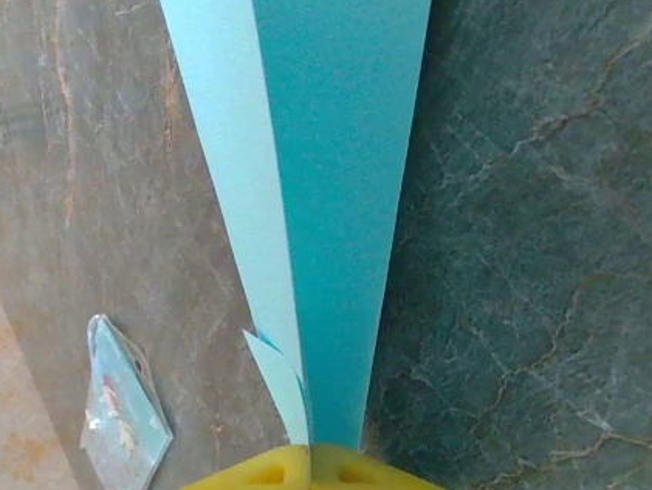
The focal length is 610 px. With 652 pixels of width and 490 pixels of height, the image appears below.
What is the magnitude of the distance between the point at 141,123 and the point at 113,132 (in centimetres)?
3.3

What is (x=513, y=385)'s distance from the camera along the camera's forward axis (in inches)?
5.26

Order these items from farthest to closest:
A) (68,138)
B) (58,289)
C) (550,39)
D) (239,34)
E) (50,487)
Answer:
(50,487), (58,289), (68,138), (239,34), (550,39)

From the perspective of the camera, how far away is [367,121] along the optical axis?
0.131 meters

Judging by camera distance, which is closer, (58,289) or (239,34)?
(239,34)

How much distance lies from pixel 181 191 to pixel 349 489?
0.567ft

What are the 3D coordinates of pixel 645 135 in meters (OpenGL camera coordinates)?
(0.051, 0.017, -0.097)

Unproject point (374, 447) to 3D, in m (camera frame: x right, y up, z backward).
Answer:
(0.014, -0.061, -0.182)

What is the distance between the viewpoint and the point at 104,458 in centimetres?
44.3

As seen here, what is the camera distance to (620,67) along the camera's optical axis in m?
0.097

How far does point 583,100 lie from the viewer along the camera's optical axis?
103mm

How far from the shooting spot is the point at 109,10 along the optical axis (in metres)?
0.231

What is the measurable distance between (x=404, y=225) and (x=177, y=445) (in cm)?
23.9

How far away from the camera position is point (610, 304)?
0.110 metres

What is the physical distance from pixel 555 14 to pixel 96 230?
0.902 ft

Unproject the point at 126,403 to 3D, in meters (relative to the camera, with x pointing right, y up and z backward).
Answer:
(-0.120, -0.095, -0.360)

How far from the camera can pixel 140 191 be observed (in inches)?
10.26

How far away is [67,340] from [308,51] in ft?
1.304

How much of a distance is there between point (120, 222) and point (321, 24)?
0.635 feet

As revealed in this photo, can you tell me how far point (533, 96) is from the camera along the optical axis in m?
0.110

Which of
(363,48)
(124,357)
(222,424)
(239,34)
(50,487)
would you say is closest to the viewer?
(363,48)

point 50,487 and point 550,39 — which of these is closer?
point 550,39

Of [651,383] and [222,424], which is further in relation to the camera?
[222,424]
